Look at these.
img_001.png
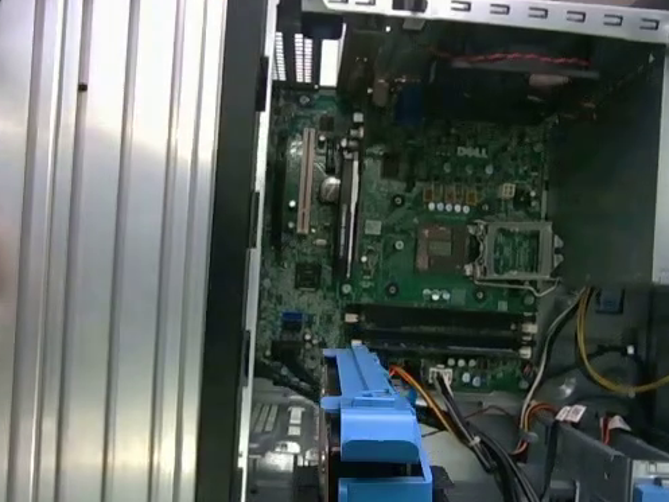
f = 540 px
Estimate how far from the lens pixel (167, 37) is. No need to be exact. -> 19 inches
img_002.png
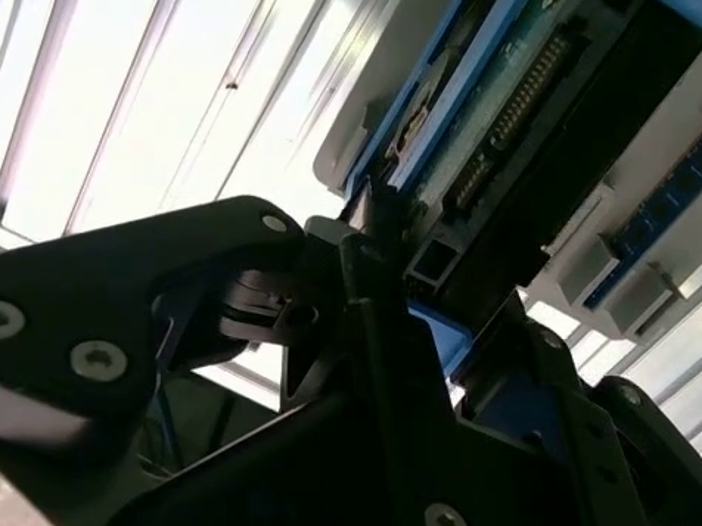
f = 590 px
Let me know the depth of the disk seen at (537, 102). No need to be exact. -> 4 inches
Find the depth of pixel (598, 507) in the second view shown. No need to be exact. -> 3 inches
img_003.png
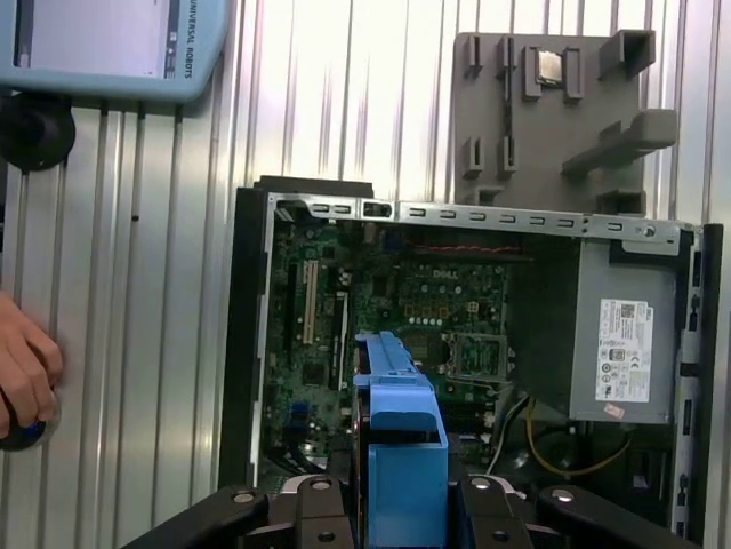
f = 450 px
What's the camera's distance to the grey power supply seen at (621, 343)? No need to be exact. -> 14 inches
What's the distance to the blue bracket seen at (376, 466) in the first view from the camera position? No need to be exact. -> 5 inches
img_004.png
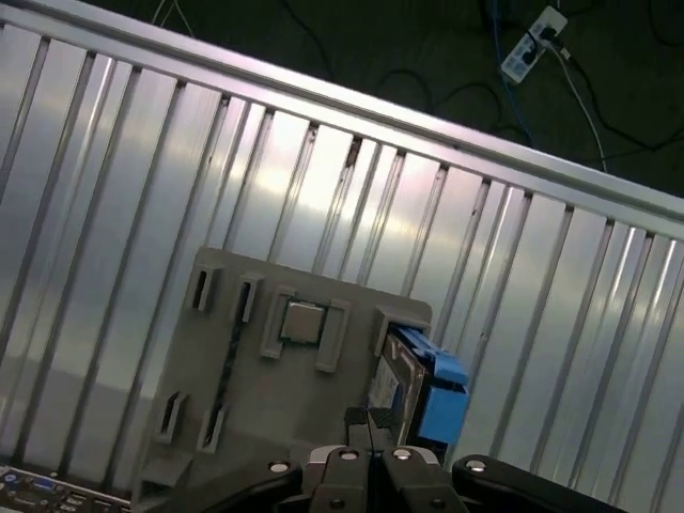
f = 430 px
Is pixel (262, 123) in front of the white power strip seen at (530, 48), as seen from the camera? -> Yes
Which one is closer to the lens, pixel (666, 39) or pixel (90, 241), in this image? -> Pixel (90, 241)
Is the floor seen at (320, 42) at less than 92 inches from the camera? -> Yes
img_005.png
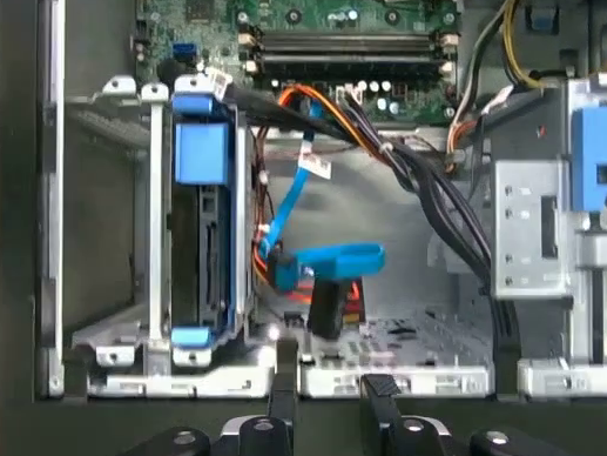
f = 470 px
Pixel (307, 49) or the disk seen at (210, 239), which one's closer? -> The disk seen at (210, 239)
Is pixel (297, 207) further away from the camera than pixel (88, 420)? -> Yes
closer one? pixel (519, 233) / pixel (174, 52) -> Pixel (519, 233)
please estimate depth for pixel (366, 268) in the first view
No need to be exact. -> 18 inches
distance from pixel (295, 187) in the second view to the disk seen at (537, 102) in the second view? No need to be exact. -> 8 inches
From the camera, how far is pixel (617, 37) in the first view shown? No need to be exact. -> 12 inches
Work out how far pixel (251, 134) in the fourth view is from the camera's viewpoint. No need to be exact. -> 14 inches
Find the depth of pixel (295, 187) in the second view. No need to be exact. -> 12 inches
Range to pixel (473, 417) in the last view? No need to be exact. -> 8 inches
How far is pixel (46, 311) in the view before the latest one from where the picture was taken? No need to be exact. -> 14 inches
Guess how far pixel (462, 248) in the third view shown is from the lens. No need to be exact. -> 13 inches
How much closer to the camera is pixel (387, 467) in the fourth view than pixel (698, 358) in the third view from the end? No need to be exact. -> 9 inches
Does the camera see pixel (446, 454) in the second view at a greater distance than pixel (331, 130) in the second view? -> No
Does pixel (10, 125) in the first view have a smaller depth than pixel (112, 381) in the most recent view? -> No
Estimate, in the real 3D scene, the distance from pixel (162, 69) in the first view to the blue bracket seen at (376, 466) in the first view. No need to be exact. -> 17 inches
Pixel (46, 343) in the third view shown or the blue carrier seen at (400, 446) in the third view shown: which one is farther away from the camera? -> Pixel (46, 343) in the third view shown
